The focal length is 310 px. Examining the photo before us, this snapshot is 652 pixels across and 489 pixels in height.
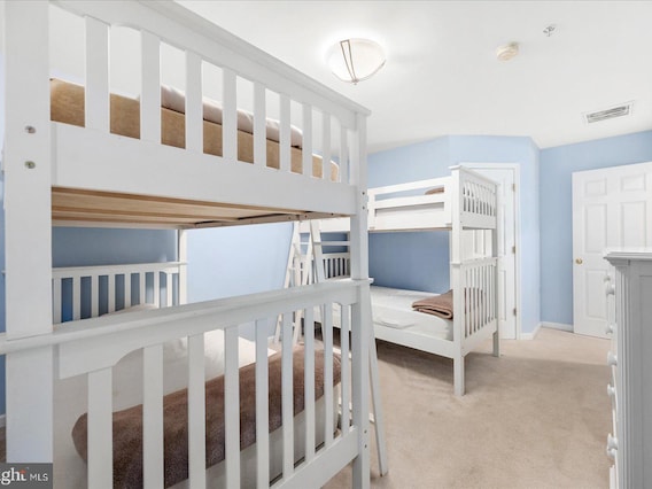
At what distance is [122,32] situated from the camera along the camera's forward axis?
1824 mm

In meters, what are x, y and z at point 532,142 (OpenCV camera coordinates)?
(2.43, -1.20, 3.47)

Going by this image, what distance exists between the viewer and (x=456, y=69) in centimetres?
211

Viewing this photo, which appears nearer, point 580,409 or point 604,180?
point 580,409

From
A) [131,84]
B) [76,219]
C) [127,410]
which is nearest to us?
[127,410]

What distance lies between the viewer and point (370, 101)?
105 inches

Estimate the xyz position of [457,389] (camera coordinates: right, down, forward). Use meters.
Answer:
(0.93, 1.02, 2.10)

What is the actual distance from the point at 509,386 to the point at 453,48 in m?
2.37

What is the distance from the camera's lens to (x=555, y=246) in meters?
3.64

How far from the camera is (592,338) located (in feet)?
10.7

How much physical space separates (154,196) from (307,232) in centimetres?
276

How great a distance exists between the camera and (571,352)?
2.83m

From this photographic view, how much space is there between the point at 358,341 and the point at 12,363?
1.00 meters

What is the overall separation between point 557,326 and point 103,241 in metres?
4.75

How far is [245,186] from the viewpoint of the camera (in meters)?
0.86

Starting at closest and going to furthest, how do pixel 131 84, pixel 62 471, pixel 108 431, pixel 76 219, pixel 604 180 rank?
pixel 108 431 → pixel 62 471 → pixel 76 219 → pixel 131 84 → pixel 604 180

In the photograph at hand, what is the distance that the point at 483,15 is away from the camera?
1.59 m

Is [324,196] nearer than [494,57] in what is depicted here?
Yes

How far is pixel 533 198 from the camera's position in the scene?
3.54 metres

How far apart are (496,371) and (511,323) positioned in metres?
1.12

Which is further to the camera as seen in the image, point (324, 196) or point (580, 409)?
point (580, 409)

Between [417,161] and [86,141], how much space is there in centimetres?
352

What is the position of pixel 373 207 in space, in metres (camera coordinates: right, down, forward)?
(0.44, -0.34, 2.78)
